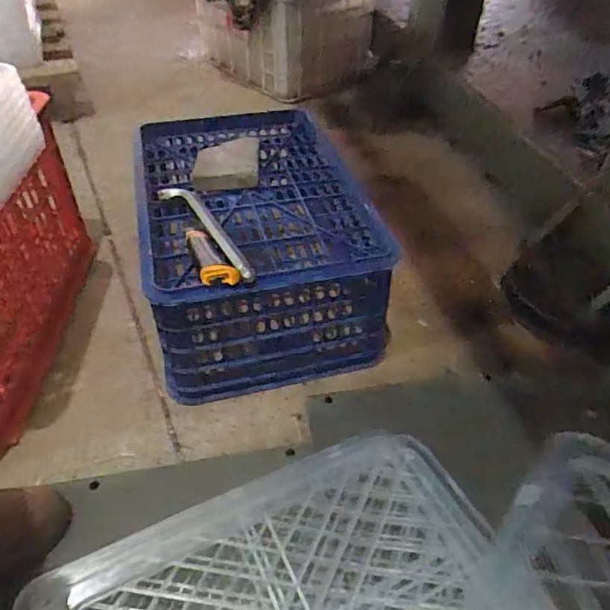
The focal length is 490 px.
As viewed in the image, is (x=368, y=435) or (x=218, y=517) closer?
(x=218, y=517)

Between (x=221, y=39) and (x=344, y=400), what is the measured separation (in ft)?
3.82

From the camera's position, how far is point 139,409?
68.6cm

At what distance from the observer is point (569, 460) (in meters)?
0.34

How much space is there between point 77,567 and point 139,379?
0.966 feet

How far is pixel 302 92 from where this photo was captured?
131.5 cm

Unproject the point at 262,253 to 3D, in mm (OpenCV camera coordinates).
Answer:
(-56, -67, 643)

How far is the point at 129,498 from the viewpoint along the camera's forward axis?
1.954 feet

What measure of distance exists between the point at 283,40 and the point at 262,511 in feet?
3.59

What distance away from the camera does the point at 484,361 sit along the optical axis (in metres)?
0.71

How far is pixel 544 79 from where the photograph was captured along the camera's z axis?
898 mm

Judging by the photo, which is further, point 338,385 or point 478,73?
point 478,73

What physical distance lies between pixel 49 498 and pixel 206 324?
0.26 meters

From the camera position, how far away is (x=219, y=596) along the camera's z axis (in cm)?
46.9

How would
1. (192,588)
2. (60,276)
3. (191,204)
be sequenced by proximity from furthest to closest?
(60,276), (191,204), (192,588)

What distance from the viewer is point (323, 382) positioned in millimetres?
714

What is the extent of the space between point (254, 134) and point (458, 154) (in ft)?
1.49

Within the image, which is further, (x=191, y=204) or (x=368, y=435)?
(x=191, y=204)

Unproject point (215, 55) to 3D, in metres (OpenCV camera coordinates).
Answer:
(-0.272, -0.755, 1.494)

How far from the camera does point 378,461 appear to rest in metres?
0.57

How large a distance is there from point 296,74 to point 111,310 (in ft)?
2.65

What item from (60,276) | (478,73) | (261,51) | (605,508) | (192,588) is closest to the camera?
(605,508)

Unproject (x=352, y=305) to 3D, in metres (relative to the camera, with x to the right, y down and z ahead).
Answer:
(0.061, 0.000, 0.640)
